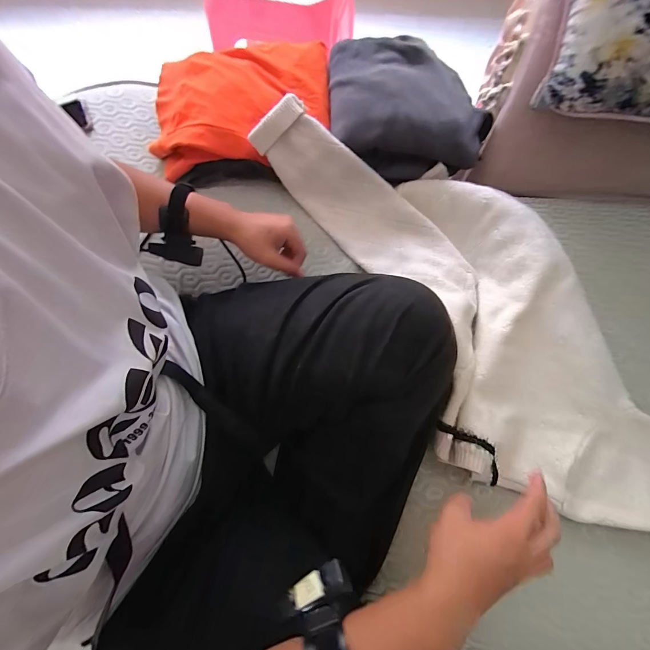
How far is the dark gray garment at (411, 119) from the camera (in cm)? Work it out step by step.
Edge pixels: (329, 115), (492, 115)
True span ≈ 28.2 cm
Span in pixels = 492 − 329 = 163 px
Focal length ≈ 320 px
Depth = focal length × true span / span in pixels = 320 × 28.2 / 163 = 55.4 cm
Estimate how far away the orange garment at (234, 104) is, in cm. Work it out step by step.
Edge pixels: (149, 145), (329, 114)
True span ≈ 32.3 cm
Span in pixels = √((329 − 149)² + (145 − 114)²) = 183 px
Depth = focal length × true span / span in pixels = 320 × 32.3 / 183 = 56.5 cm
